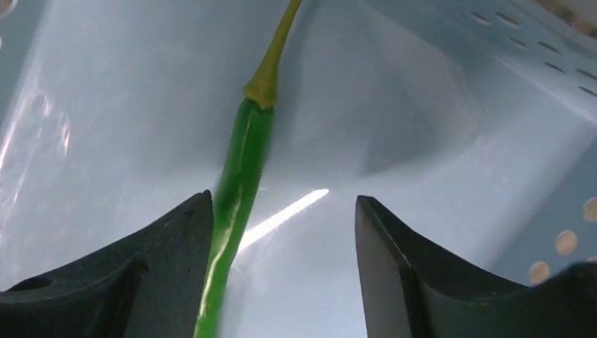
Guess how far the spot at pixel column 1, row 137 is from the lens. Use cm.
approx. 15.5 cm
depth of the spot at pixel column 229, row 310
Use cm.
approx. 18.9 cm
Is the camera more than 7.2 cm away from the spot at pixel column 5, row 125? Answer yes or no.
yes
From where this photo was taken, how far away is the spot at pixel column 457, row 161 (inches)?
approx. 6.5 in
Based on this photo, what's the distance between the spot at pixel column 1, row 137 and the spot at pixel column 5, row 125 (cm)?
approx. 0.5 cm
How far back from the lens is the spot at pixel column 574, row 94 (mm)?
approx. 149 mm
